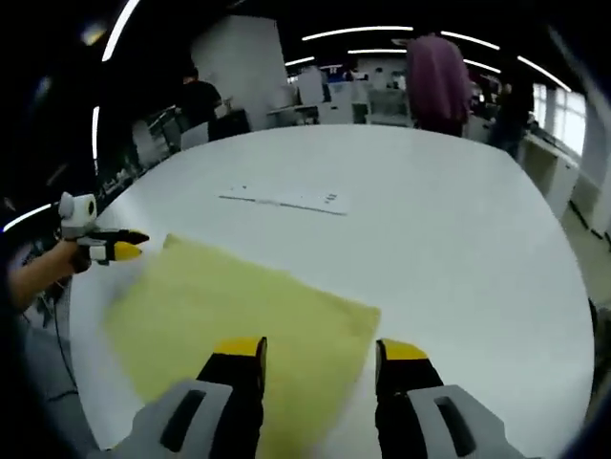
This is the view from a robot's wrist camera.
[request] quick q: pixel (333, 419) under 1.8 inches from the cam? Reply YES or NO.
[reply] NO
[request] quick q: pixel (158, 236) under 30 inches from the cam? Reply YES or NO.
[reply] YES
[request] quick q: pixel (260, 308) under 17 inches from the cam? Reply YES or NO.
[reply] YES
[request] quick q: pixel (310, 240) under 7.6 inches from the cam? Reply YES or NO.
[reply] NO
[request] quick q: pixel (436, 186) under 5.1 inches from the cam? Reply YES or NO.
[reply] NO
[request] quick q: pixel (164, 266) under 16 inches from the cam? Reply YES or NO.
[reply] YES
[request] Tell me the distance between the camera and pixel (227, 147).
[reply] about 31.4 inches
